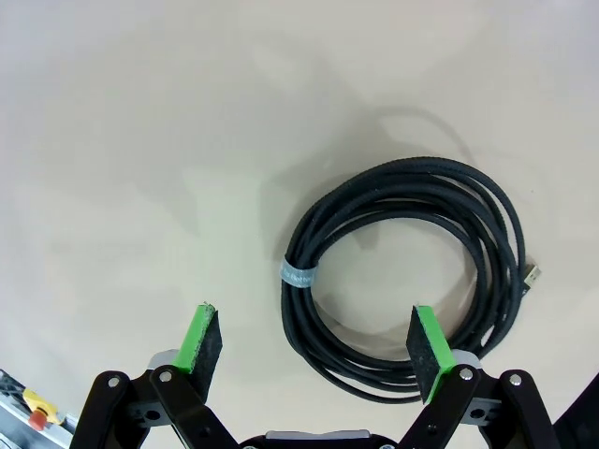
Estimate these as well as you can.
Input: In terms of distance from the camera, does point (277, 228) exceed point (267, 388)? Format: JSON
Output: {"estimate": false}
Input: Along the viewing direction, how far away is point (305, 180) in cm? Format: JSON
Output: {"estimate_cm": 16.5}
Input: Compared with point (116, 339), is point (414, 63) closer to the camera? Format: JSON
Output: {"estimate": true}
Input: Could you tell me how far apart point (414, 63) and point (277, 228) really are in cm? Format: JSON
Output: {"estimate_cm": 10.8}
Input: Depth estimate for point (295, 136), please. Measure in cm. Format: JSON
Output: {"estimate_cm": 15.8}
